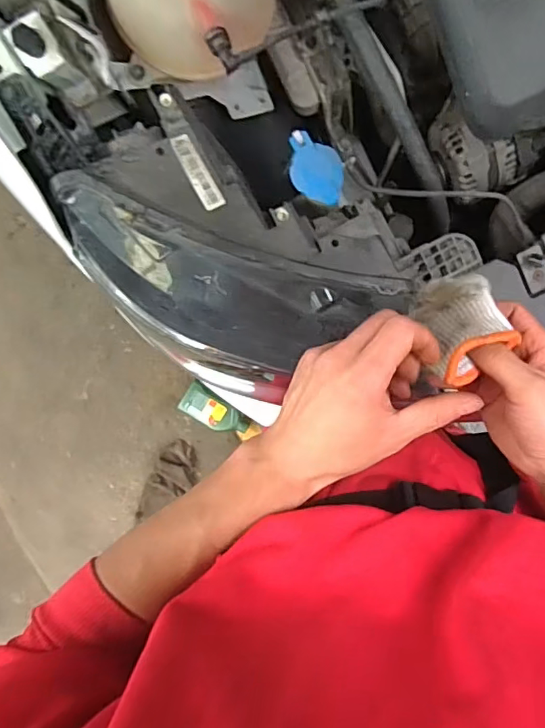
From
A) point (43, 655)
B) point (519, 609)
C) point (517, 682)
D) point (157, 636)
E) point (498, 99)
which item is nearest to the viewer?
point (517, 682)

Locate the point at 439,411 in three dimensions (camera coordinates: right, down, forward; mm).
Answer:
(118, 35, 333)

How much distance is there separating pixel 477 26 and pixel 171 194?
34.4cm

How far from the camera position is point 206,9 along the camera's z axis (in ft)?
1.71

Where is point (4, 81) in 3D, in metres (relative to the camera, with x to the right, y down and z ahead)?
(-0.231, -0.252, 0.543)

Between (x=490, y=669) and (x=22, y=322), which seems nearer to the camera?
(x=490, y=669)

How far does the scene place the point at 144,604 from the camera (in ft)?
1.16

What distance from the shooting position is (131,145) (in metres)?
0.56

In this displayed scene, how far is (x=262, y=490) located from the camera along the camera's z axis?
348 millimetres

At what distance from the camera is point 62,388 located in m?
1.78

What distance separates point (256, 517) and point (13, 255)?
5.365ft

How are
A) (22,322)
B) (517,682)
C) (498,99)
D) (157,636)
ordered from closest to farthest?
(517,682) → (157,636) → (498,99) → (22,322)

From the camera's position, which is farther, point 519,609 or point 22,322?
point 22,322

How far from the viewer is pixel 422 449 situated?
42.2 cm

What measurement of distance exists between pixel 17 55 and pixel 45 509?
1.59 meters

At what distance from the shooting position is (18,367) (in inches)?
71.00

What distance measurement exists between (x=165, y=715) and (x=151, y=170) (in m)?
0.47

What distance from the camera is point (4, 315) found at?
1.81m

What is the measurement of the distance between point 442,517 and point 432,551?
2.7 cm

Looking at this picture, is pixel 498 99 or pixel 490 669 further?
pixel 498 99

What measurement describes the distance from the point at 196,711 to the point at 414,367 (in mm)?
245

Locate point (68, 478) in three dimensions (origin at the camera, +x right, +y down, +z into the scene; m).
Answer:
(-0.630, 0.388, 1.793)

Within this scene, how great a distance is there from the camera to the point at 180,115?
558 millimetres
